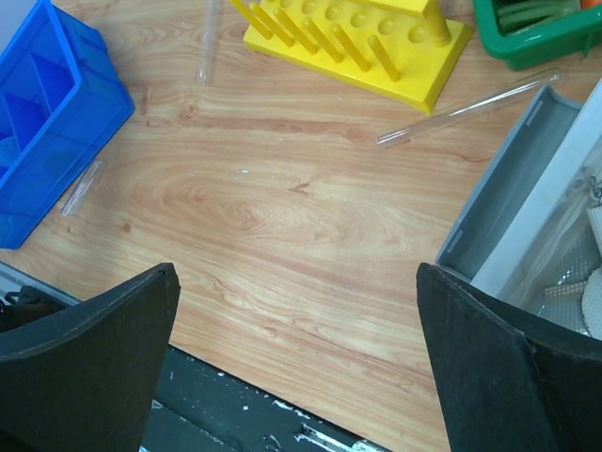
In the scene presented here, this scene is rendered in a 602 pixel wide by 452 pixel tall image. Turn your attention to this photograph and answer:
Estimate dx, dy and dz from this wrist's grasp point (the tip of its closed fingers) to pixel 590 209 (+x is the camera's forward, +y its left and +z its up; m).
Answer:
(0.087, -0.177, 0.027)

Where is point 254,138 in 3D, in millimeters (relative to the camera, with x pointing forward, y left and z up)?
(444, 51, 96)

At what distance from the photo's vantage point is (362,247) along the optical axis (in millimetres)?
367

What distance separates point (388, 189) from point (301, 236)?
0.317 ft

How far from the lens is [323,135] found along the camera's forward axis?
402mm

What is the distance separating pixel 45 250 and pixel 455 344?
66.8 centimetres

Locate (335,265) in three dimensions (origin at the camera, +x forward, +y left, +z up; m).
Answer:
(0.378, -0.032, -0.036)

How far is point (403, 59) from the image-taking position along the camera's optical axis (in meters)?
0.355

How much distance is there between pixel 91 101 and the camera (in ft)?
1.659

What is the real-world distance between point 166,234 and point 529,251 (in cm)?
40.6

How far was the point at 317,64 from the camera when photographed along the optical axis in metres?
0.399

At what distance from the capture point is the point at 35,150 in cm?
51.6

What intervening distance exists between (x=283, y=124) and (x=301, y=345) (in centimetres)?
22.5

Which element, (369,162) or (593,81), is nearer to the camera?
(593,81)

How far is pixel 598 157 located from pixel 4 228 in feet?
2.371

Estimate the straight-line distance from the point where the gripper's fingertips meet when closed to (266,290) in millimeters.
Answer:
267

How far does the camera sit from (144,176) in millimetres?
525

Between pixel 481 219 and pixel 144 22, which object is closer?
pixel 481 219

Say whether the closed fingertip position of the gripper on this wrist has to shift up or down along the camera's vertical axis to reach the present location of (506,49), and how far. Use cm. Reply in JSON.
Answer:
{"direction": "up", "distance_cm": 13.6}

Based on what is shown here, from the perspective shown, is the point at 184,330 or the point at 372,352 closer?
the point at 372,352

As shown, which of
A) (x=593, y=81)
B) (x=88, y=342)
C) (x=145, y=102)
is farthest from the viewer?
(x=145, y=102)

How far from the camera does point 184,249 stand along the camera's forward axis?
18.64 inches

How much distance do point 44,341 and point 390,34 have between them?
372mm

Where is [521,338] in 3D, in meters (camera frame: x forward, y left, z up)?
(0.080, -0.043, -0.022)

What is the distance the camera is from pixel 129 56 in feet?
1.887

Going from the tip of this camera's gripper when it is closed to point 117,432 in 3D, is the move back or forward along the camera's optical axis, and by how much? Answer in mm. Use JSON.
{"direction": "back", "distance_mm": 49}

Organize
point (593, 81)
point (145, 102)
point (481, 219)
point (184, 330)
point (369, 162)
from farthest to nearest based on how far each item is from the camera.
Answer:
point (145, 102) > point (184, 330) > point (369, 162) > point (593, 81) > point (481, 219)
